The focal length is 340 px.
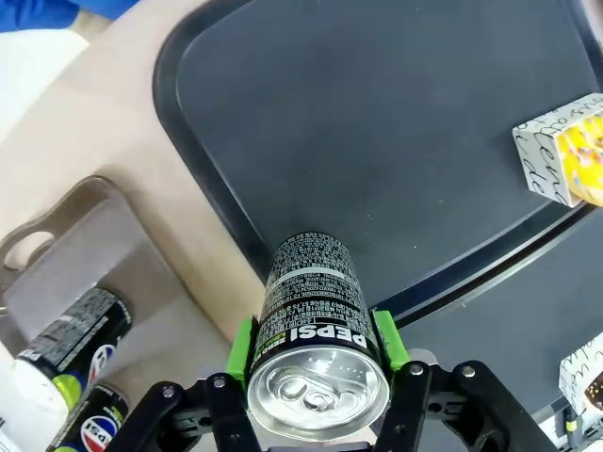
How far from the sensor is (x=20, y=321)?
28.6 cm

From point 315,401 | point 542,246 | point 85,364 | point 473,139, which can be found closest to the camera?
point 315,401

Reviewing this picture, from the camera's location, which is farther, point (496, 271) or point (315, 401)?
point (496, 271)

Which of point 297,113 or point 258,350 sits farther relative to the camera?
point 297,113

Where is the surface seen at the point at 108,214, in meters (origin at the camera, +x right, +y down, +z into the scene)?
(-0.153, -0.013, 0.242)

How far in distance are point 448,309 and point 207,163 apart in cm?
22.0

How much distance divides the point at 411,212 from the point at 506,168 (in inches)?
3.29

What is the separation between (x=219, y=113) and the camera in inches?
8.55

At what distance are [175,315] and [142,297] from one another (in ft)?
0.11

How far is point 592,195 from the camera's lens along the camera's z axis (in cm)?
15.1

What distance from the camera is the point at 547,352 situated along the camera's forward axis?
278 millimetres

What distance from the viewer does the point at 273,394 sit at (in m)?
0.12

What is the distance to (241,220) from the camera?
0.24 m

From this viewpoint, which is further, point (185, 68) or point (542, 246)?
point (542, 246)

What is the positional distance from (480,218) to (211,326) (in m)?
0.23

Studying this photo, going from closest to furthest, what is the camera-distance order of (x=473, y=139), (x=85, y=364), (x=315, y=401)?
1. (x=315, y=401)
2. (x=85, y=364)
3. (x=473, y=139)

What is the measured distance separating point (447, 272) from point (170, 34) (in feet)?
0.88

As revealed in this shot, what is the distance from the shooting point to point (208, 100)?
0.21 m

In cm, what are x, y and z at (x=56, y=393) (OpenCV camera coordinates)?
(-15.1, 10.0, 15.5)

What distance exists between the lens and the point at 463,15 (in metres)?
0.19

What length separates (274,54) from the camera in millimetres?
204

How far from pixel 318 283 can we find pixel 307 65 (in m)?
0.14

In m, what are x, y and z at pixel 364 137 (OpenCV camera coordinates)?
(0.042, -0.062, 0.220)
